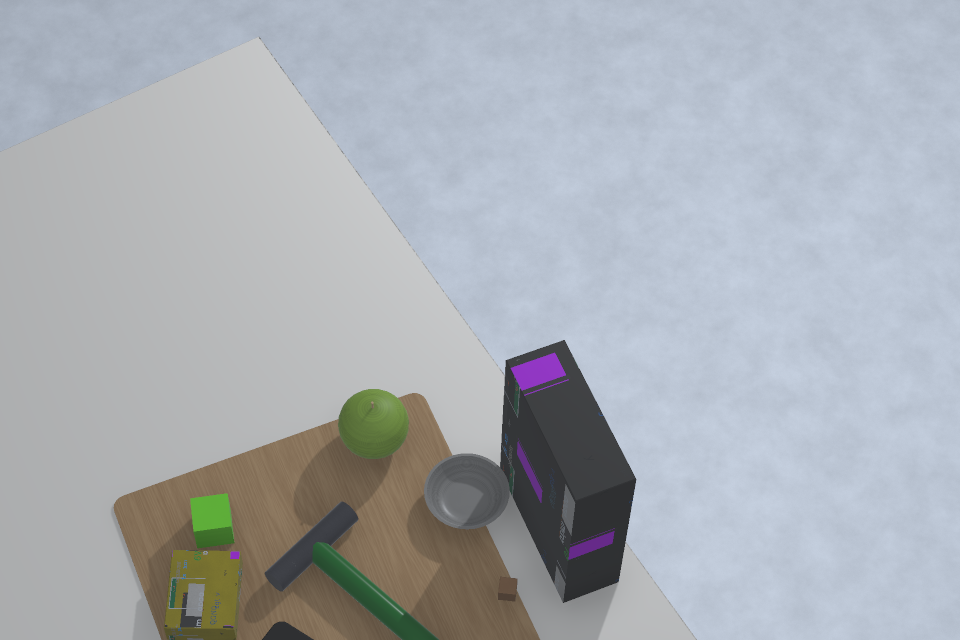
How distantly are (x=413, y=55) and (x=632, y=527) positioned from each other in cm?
100.2

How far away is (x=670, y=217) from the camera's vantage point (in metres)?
3.421

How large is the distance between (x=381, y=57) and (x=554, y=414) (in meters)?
1.784

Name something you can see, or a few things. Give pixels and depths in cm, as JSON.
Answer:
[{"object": "box", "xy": [565, 470], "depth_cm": 189.2}]

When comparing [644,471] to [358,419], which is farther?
[644,471]

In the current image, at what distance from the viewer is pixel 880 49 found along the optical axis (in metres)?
3.630

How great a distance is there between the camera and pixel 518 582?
2076mm

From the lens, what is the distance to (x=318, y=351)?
2223 mm

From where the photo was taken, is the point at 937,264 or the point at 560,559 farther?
the point at 937,264

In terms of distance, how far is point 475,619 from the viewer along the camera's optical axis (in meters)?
2.050

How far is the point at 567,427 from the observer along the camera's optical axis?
1.917 meters

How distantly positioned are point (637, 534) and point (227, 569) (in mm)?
1167

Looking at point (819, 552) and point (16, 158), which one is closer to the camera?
point (16, 158)

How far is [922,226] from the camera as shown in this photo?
3.420 meters

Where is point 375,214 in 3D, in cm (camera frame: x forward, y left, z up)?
(232.5, 12.0, 12.2)

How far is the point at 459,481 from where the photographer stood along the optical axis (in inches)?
83.90

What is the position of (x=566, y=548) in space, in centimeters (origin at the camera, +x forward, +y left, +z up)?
(197.1, -8.5, -22.3)

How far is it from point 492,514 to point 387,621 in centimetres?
16.5
